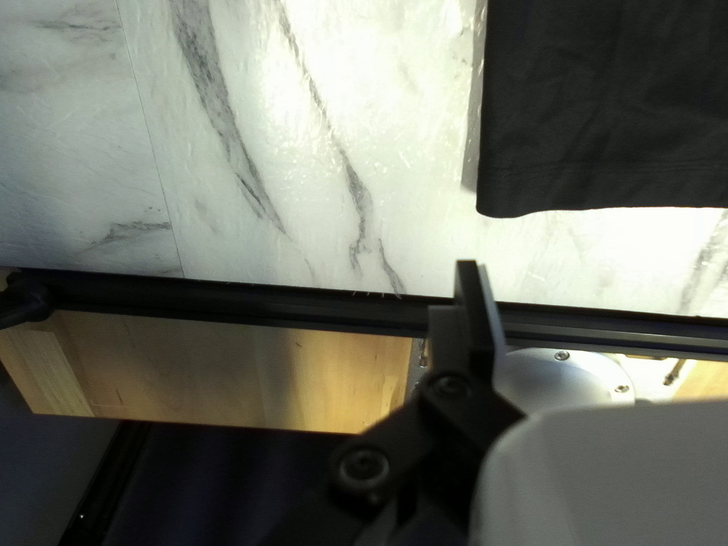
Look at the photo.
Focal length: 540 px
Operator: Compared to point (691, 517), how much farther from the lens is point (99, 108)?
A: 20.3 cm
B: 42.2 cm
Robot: A
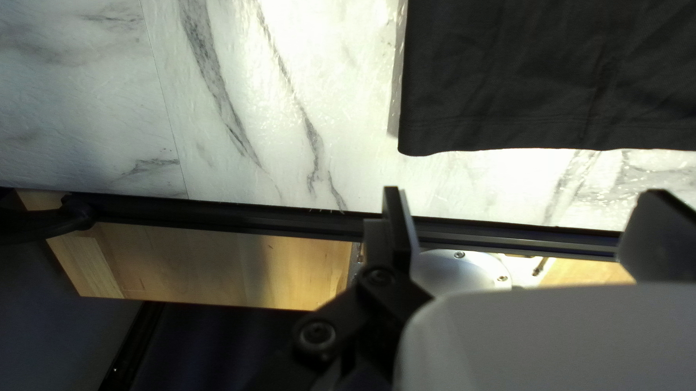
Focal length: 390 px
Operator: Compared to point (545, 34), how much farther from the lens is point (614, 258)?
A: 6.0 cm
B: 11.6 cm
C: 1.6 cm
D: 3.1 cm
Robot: B
